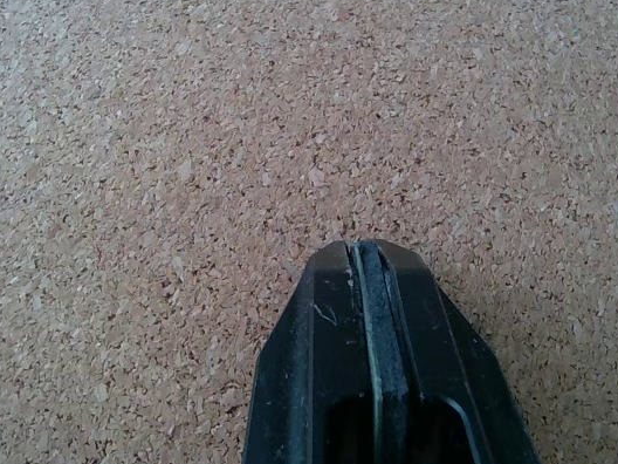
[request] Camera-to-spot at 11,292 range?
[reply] about 0.107 metres
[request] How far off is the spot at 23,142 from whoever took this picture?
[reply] about 0.120 metres
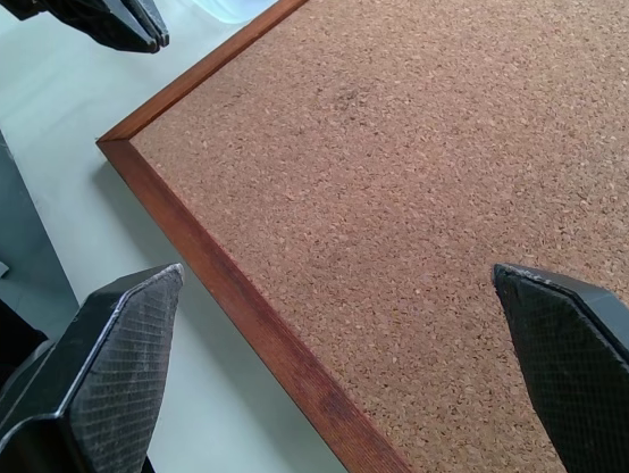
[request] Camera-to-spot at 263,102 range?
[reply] about 0.265 metres
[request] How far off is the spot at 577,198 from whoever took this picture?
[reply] about 0.185 metres
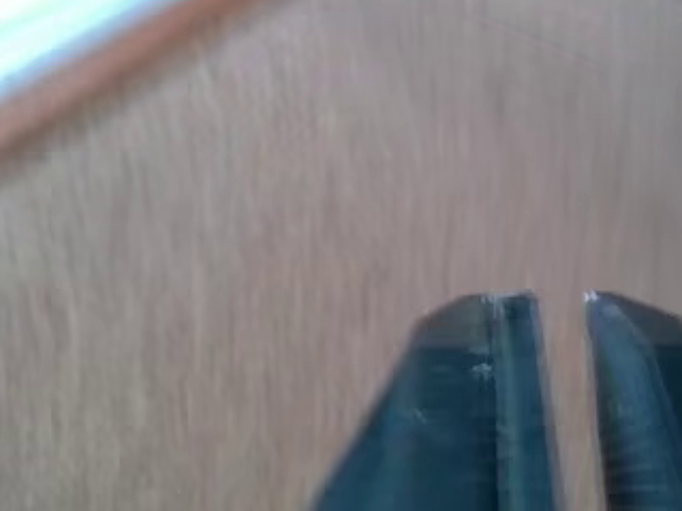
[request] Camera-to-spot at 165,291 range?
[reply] about 0.183 metres
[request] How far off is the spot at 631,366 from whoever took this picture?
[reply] about 0.075 metres
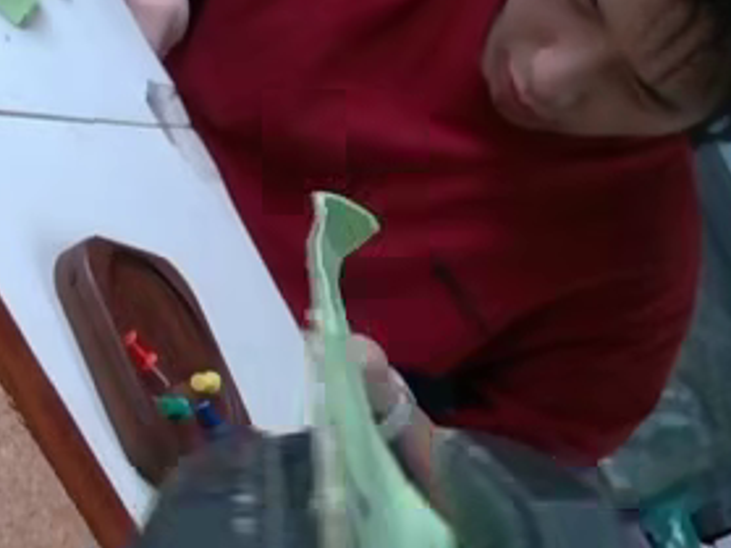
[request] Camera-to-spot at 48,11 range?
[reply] about 0.522 metres
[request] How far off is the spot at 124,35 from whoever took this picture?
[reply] about 0.712 metres
